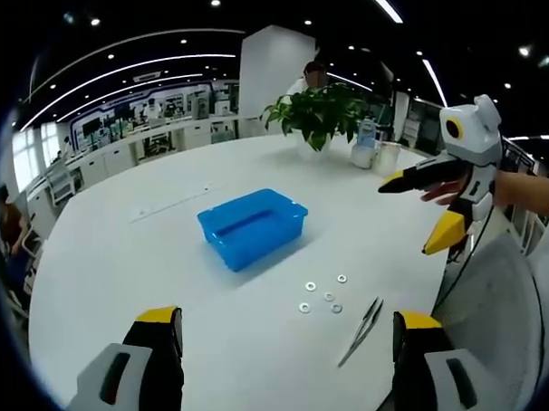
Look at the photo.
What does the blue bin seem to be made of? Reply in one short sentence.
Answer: It seems to be made of plastic.
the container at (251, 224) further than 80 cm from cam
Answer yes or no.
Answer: No.
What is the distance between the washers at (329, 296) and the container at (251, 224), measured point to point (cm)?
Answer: I get 21 cm.
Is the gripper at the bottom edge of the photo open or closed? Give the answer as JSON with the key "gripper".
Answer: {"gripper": "open"}
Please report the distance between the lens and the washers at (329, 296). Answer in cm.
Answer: I'd estimate 25 cm.
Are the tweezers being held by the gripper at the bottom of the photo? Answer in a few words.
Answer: No, they're on the table.
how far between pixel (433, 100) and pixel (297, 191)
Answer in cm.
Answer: 562 cm
